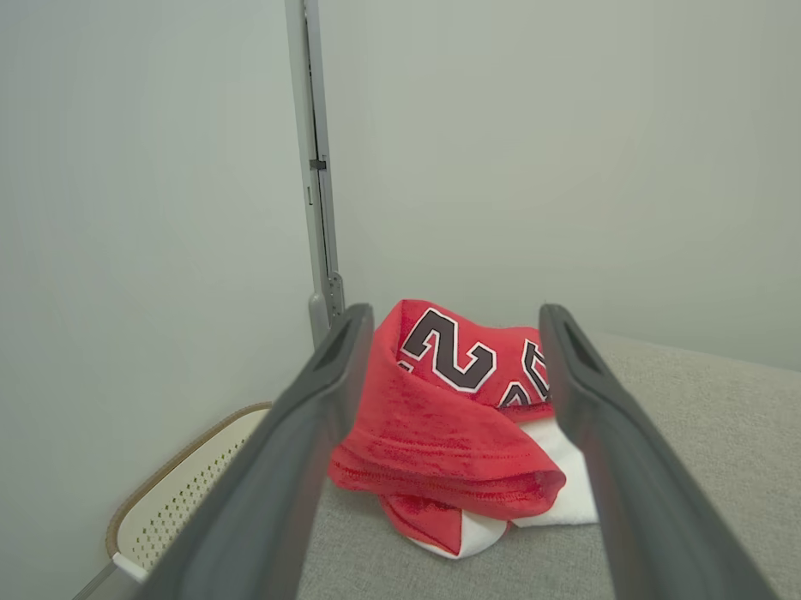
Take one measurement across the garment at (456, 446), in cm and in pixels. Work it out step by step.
True span: about 15.3 cm
Edges: (423, 544), (497, 328)
Span in the image = sqrt((497 - 423)^2 + (544 - 328)^2) = 228 px
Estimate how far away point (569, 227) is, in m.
0.754
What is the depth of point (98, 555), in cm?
50.3
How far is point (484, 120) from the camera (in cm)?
73.2
